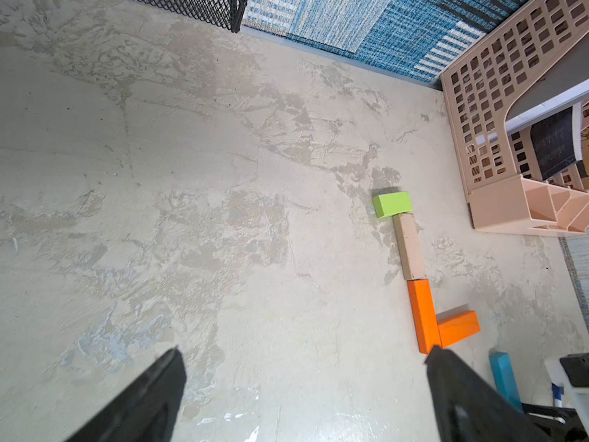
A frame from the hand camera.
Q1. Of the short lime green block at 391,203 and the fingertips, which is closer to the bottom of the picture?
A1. the fingertips

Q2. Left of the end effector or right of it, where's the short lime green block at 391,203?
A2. right

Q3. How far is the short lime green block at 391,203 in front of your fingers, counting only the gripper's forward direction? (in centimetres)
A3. 29.3

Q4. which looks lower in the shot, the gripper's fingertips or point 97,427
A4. point 97,427

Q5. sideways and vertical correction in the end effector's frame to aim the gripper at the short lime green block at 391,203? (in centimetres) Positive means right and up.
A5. 10.8, -8.4

